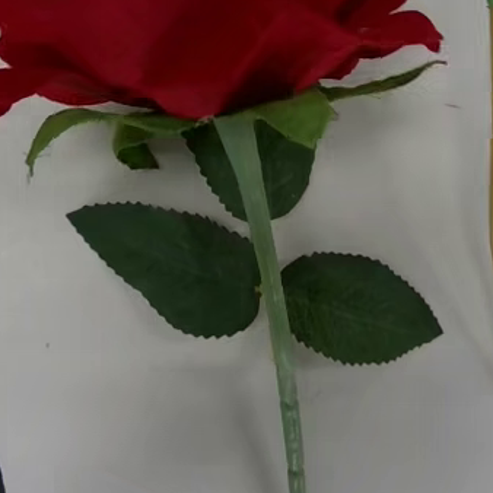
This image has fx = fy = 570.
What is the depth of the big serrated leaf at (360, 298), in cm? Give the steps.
Actual span ≈ 3.2 cm
Endpoints: (360, 257), (360, 363)
Span in the image = 363 − 257 = 106 px
Distance = focal length × actual span / span in the image = 570 × 3.2 / 106 = 17.2 cm
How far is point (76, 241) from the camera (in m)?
0.158
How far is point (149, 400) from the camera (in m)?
0.174
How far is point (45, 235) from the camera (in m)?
0.156
